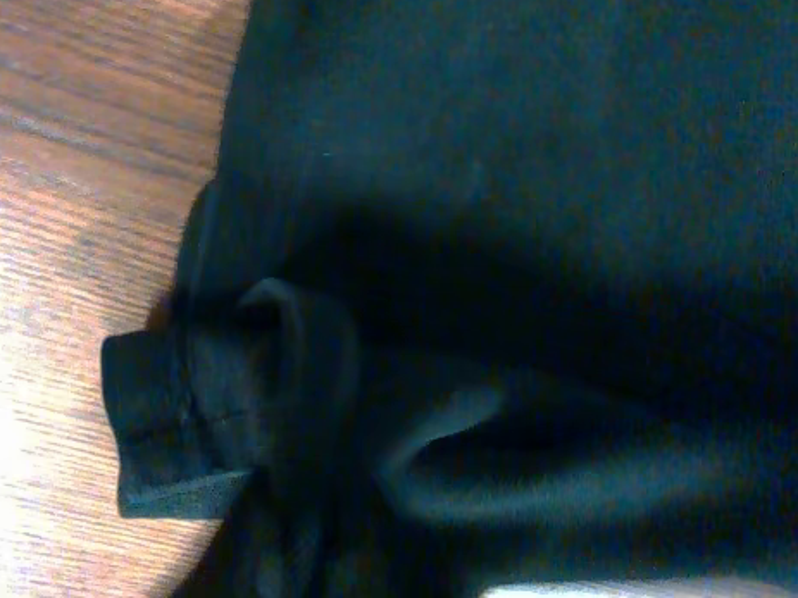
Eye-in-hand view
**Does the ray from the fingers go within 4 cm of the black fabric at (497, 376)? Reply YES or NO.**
NO

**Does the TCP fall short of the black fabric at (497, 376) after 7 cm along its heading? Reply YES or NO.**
NO

